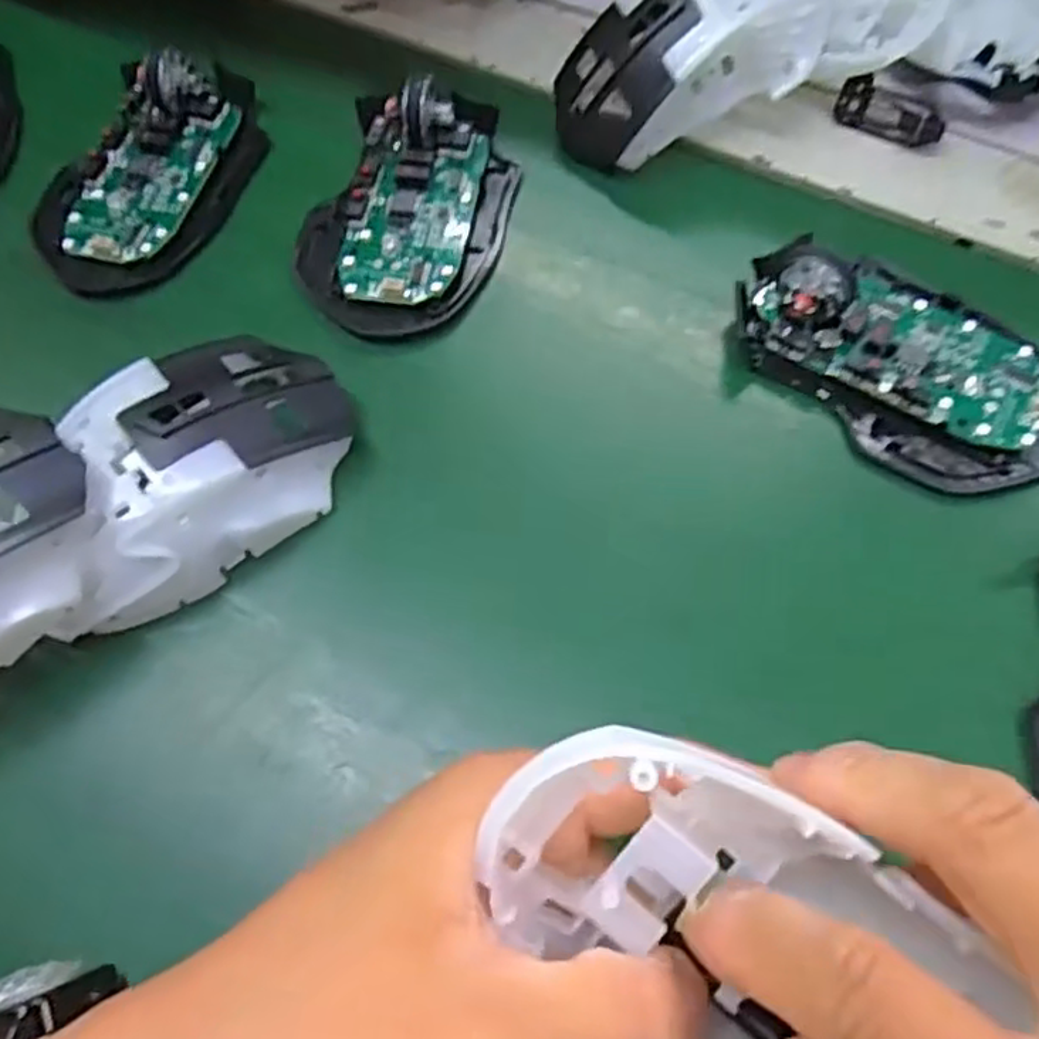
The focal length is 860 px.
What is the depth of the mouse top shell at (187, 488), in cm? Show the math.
Edge pixels: (53, 634), (358, 423)
True size: about 11.3 cm
Apparent size = sqrt((358 - 53)^2 + (634 - 423)^2) = 371 px
Distance from the camera = focal length * true size / apparent size = 860 * 11.3 / 371 = 26.2 cm
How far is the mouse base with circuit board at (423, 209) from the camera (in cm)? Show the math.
Edge pixels: (460, 95), (354, 336)
True size: about 9.7 cm
Apparent size = sqrt((460 - 354)^2 + (336 - 95)^2) = 263 px
Distance from the camera = focal length * true size / apparent size = 860 * 9.7 / 263 = 31.7 cm
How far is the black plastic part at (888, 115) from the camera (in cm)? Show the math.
Edge pixels: (837, 95), (945, 131)
True size: about 4.4 cm
Apparent size = sqrt((945 - 837)^2 + (131 - 95)^2) = 114 px
Distance from the camera = focal length * true size / apparent size = 860 * 4.4 / 114 = 33.2 cm
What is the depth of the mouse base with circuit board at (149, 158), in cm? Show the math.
Edge pixels: (220, 65), (77, 295)
True size: about 10.4 cm
Apparent size = sqrt((220 - 77)^2 + (295 - 65)^2) = 271 px
Distance from the camera = focal length * true size / apparent size = 860 * 10.4 / 271 = 33.0 cm
